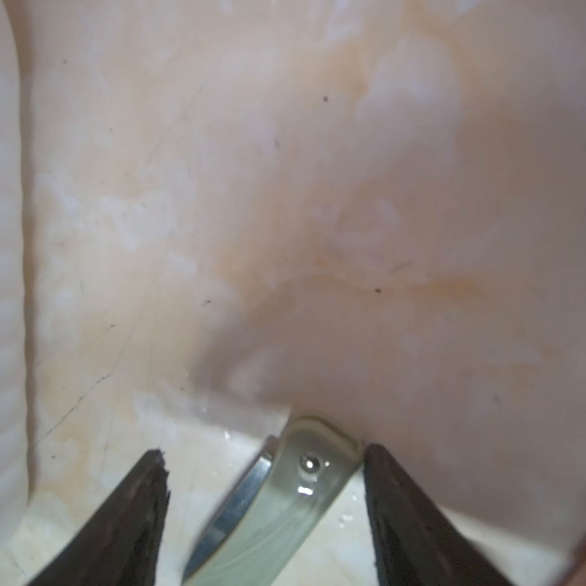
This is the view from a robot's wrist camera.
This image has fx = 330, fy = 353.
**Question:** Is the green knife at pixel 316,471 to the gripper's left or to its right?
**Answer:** right

